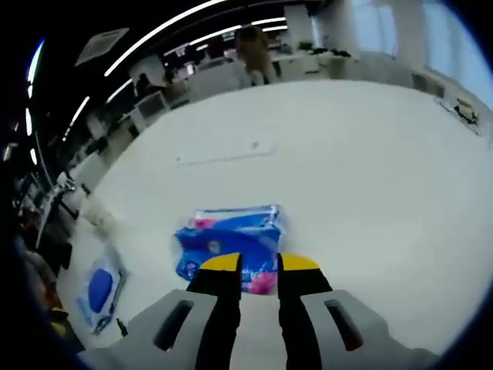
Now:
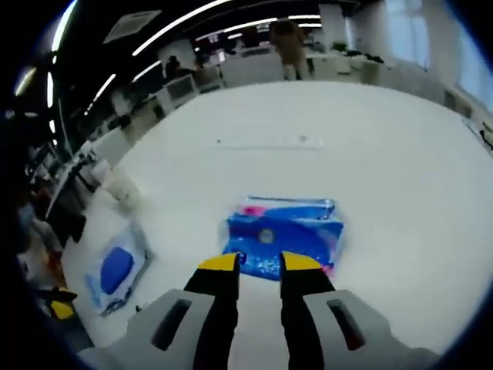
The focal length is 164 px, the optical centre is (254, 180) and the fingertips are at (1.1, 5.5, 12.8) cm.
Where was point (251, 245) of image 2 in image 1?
[201, 256]
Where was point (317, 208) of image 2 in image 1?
[262, 215]
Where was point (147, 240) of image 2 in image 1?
[122, 260]
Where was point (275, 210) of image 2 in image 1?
[223, 222]
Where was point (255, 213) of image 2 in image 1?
[205, 226]
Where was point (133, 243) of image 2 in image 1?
[111, 263]
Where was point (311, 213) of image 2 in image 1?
[256, 220]
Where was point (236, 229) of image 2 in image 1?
[186, 242]
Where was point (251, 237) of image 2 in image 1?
[201, 248]
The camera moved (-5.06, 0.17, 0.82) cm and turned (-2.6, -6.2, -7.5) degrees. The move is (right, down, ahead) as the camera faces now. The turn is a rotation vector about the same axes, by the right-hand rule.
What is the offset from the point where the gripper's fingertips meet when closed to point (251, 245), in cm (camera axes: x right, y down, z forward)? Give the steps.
Match in image 1: (201, 256)
Lens distortion: too large to triangulate
Estimated depth ≈ 17.6 cm
Right of the camera ≈ -0.3 cm
Down from the camera ≈ 7.4 cm
From the fingertips = (right, down, depth) − fingertips = (-0.3, 7.4, 17.6) − (1.1, 5.5, 12.8) = (-1.4, 1.9, 4.8) cm
Between the fingers? no
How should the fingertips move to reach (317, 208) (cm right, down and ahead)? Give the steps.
Match in image 1: (262, 215)
Lens distortion: too large to triangulate
Estimated depth ≈ 19.1 cm
Right of the camera ≈ 7.9 cm
Down from the camera ≈ 3.5 cm
From the fingertips = (right, down, depth) − fingertips = (7.9, 3.5, 19.1) − (1.1, 5.5, 12.8) = (6.8, -2.0, 6.3) cm
Between the fingers? no
